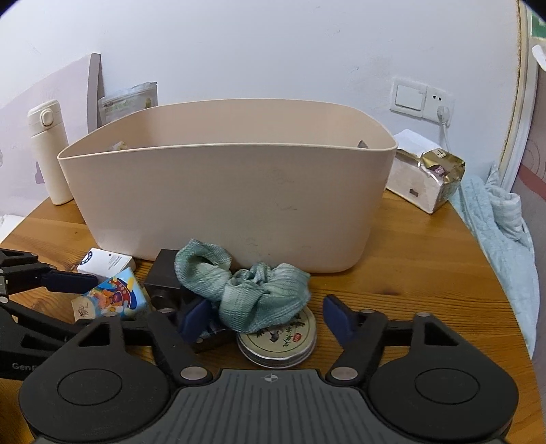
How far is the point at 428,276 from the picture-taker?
0.710ft

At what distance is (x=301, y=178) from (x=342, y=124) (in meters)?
0.19

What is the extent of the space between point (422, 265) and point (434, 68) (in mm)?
522

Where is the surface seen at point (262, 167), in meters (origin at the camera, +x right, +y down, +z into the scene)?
(-0.005, -0.043, 0.144)

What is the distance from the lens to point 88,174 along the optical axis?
15.5cm

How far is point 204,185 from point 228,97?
0.50 m

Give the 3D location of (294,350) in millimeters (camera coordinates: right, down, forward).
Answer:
(14, 67, 144)

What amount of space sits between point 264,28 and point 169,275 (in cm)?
56.2

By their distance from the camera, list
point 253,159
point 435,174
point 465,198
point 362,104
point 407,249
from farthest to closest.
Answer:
point 362,104 > point 465,198 > point 435,174 > point 407,249 > point 253,159

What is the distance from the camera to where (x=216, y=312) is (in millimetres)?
146

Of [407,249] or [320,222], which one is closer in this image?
[320,222]

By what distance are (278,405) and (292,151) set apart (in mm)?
124

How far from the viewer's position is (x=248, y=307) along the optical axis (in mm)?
136

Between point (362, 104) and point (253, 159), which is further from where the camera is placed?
point (362, 104)

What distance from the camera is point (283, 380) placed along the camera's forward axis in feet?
0.18

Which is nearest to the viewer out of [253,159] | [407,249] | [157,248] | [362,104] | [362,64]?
[253,159]

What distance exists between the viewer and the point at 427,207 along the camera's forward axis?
0.995 ft

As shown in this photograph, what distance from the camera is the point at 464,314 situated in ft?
0.58

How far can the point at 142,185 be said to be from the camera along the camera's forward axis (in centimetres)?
15.7

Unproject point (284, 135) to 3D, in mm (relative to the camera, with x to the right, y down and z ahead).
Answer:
(18, -139, 318)

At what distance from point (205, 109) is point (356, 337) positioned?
330 millimetres

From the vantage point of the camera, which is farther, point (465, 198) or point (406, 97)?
point (406, 97)

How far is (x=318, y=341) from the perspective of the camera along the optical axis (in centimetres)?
17.0
